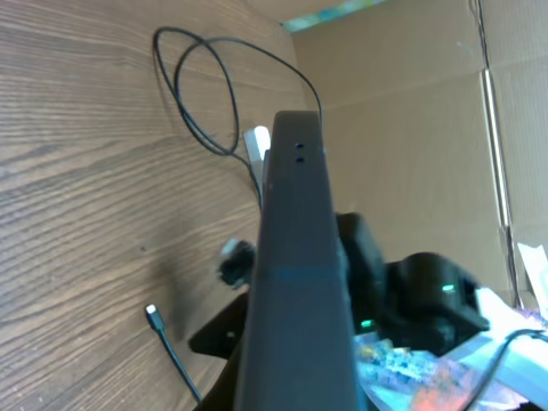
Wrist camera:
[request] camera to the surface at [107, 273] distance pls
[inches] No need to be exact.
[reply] 14 inches
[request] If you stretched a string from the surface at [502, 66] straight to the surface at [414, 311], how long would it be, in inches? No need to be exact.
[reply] 30 inches
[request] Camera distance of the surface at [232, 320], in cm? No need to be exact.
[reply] 38 centimeters
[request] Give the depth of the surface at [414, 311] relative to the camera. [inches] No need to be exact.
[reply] 12 inches
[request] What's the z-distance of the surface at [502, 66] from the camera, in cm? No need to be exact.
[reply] 82 centimeters
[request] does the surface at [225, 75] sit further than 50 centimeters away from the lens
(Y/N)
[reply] Y
